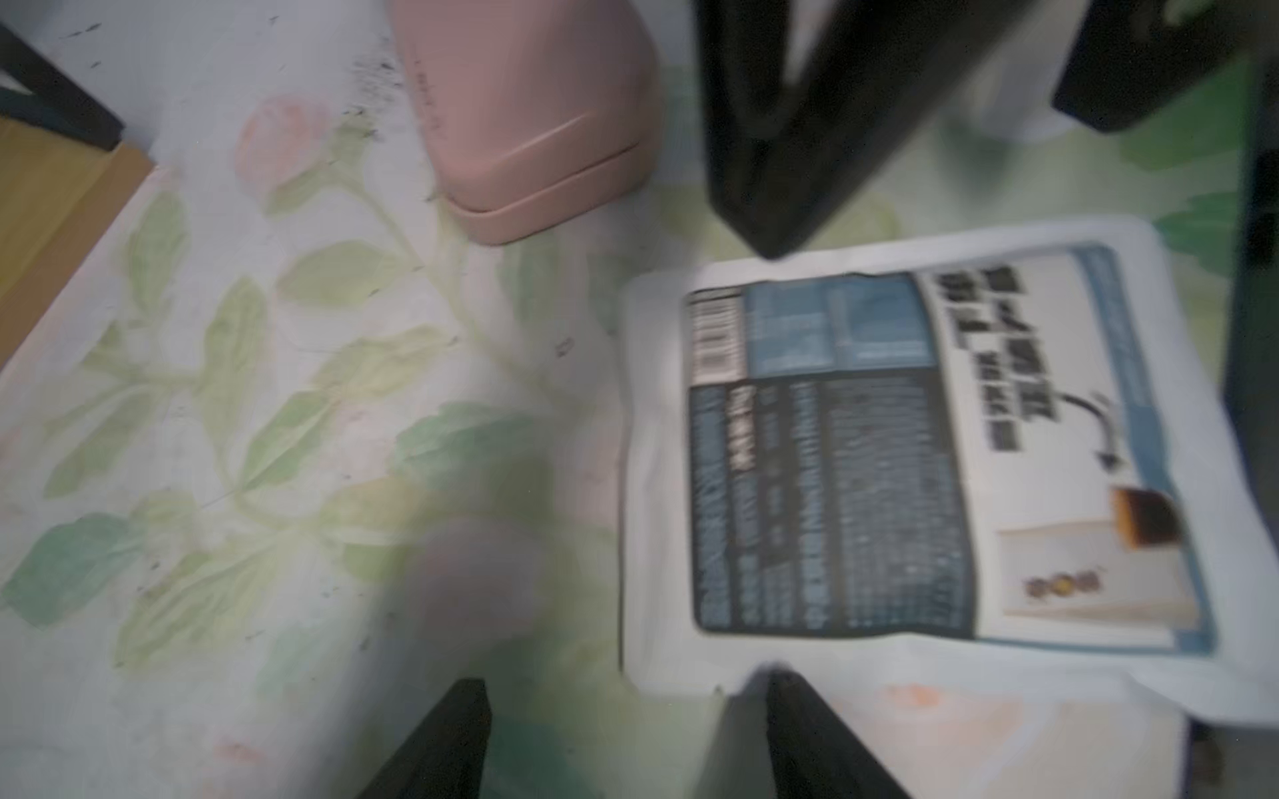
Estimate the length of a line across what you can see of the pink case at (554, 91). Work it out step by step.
True size ≈ 6.4 cm
Opposite edges: (419, 128), (656, 65)
Size in pixels = √((656 - 419)² + (128 - 65)²) = 245 px
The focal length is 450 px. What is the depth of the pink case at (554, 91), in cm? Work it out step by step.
Distance from the camera = focal length × true size / size in pixels = 450 × 6.4 / 245 = 11.8 cm
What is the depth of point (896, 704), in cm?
8.9
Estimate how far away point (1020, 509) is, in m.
0.09
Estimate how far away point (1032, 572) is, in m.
0.08
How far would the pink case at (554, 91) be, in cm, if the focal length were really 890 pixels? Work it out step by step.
Distance from the camera = focal length × true size / size in pixels = 890 × 6.4 / 245 = 23.2 cm
